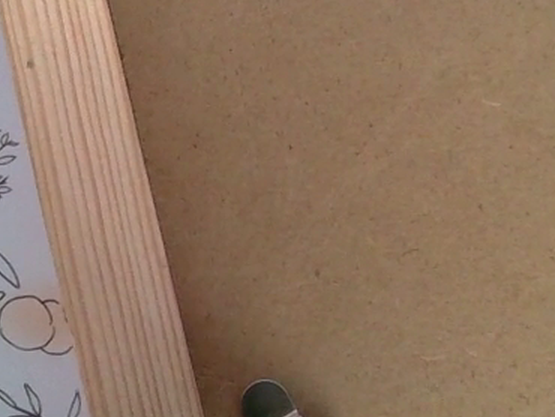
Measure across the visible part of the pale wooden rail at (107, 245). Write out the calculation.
Physical size ≈ 1.5 cm
Endpoints: (55, 258), (160, 233)
Size in the image = √((160 - 55)² + (258 - 233)²) = 108 px
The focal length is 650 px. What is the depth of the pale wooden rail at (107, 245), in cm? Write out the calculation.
Distance from the camera = focal length · physical size / size in the image = 650 · 1.5 / 108 = 9.0 cm
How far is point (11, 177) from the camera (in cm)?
10.7
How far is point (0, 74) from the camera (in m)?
0.107
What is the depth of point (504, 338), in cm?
10.2
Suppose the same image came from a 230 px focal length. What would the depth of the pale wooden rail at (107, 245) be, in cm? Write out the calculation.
Distance from the camera = focal length · physical size / size in the image = 230 · 1.5 / 108 = 3.2 cm
